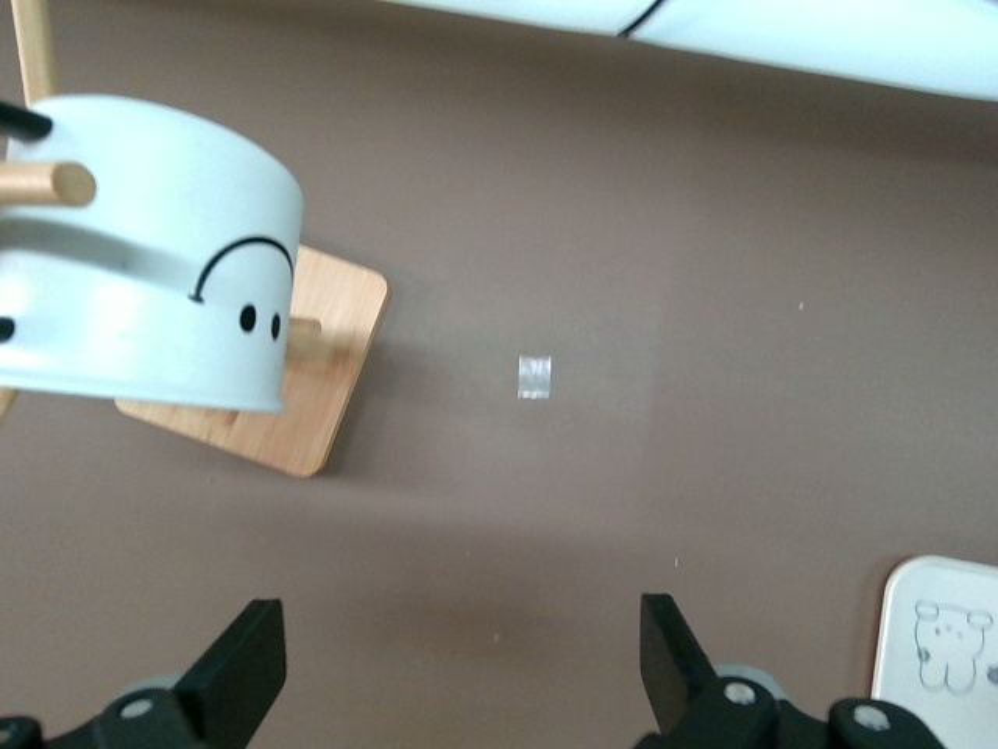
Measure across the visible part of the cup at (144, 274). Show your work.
True size: about 8.6 cm
Edge pixels: (132, 399), (162, 107)
Apparent size = sqrt((162 - 132)^2 + (399 - 107)^2) = 294 px
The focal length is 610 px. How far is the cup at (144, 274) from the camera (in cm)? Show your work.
Depth = focal length * true size / apparent size = 610 * 8.6 / 294 = 17.8 cm
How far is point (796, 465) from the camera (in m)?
0.46
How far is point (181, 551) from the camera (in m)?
0.44
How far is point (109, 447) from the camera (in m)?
0.44
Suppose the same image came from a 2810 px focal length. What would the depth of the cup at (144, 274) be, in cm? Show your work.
Depth = focal length * true size / apparent size = 2810 * 8.6 / 294 = 82.2 cm
